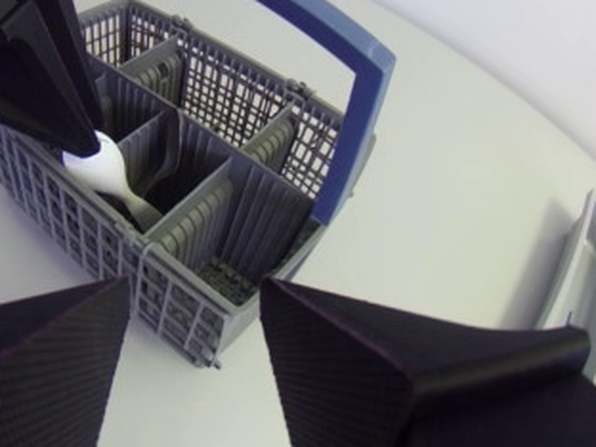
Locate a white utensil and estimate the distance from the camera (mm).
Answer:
(107, 169), 198 mm

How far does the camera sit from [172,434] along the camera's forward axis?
242 mm

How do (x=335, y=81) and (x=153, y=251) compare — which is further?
(x=335, y=81)

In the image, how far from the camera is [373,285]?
349 mm

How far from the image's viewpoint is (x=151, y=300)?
211mm

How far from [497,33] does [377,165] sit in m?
0.389

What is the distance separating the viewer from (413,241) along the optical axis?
38.9 centimetres

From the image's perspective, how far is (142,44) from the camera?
296 millimetres

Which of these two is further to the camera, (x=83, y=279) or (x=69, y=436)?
(x=83, y=279)

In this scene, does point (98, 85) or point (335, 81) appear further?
point (335, 81)

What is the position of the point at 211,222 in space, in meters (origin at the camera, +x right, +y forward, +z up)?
(-0.049, 0.242, 0.000)

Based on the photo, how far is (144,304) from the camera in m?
0.220

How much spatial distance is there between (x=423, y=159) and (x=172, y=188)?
0.948 feet

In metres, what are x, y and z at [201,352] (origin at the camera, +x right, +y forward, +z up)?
(-0.050, 0.225, -0.071)

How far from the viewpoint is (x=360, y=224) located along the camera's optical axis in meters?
0.380

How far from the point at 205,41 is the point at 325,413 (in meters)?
0.264

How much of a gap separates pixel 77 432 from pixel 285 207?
0.538 feet

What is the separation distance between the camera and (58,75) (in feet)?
0.458
